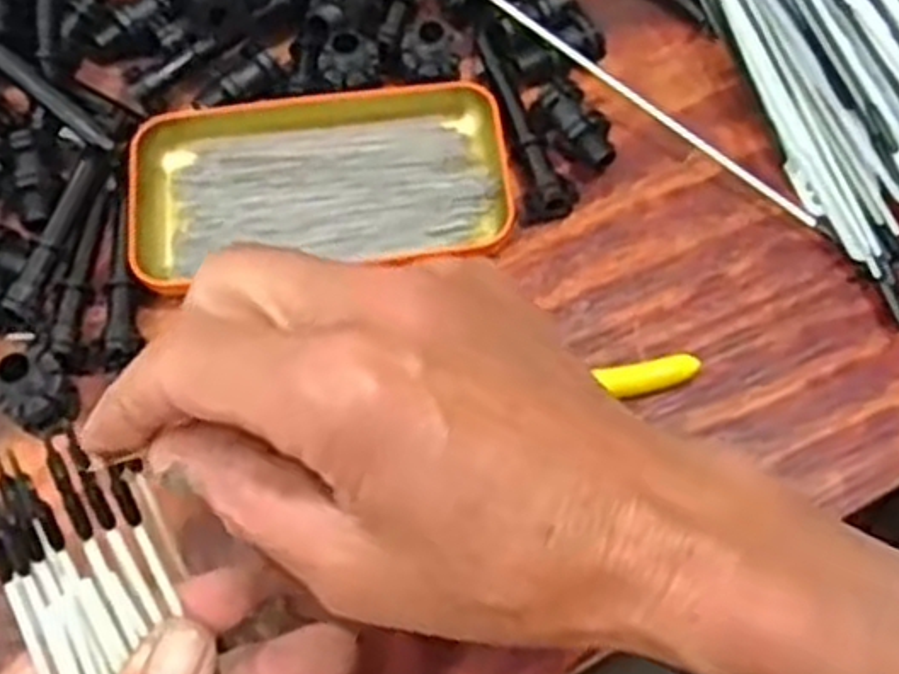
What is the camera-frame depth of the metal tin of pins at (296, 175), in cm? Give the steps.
Edges: (126, 210), (508, 158)
Actual span across the line of sight ≈ 15.2 cm
Apparent span = √((508 - 126)² + (210 - 158)²) = 386 px
Focal length ≈ 1190 px
Distance = focal length · actual span / apparent span = 1190 · 15.2 / 386 = 46.9 cm
